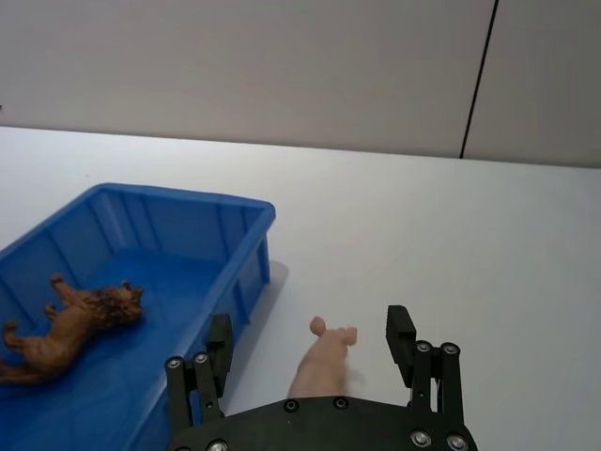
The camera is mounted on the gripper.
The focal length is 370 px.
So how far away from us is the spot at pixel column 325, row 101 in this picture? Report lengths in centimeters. 51.0 cm.
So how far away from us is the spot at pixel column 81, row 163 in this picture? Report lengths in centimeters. 53.8 cm.
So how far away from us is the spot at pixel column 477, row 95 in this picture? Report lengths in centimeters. 45.8 cm.
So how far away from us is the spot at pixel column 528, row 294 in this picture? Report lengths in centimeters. 31.1 cm.
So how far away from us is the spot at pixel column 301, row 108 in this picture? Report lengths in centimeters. 52.4 cm.
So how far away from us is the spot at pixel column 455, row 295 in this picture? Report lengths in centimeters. 31.3 cm.
